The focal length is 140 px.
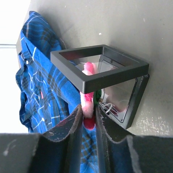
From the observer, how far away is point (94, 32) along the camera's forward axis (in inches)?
7.68

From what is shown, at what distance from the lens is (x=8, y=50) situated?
873 mm

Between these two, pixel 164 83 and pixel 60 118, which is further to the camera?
pixel 60 118

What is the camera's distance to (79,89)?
0.107 metres

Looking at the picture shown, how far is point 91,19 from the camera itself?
0.198m

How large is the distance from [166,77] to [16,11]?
0.600 metres

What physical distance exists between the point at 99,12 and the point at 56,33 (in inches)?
6.03

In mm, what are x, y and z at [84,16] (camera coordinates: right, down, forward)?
(-3, -105, 211)

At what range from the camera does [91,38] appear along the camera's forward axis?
0.203 meters

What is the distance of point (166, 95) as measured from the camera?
12.0 cm

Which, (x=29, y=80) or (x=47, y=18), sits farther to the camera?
(x=29, y=80)

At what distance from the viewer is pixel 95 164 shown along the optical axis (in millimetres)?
216

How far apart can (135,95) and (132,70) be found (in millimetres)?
33

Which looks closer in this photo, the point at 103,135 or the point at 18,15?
the point at 103,135

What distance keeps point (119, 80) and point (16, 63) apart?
91.1 cm

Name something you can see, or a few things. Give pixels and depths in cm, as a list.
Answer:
- small black frame box (114, 77): 11.3 cm
- brooch (86, 102): 12.8 cm

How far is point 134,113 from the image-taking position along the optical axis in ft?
0.499

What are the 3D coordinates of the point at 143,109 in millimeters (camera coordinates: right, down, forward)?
(59, 24, 143)
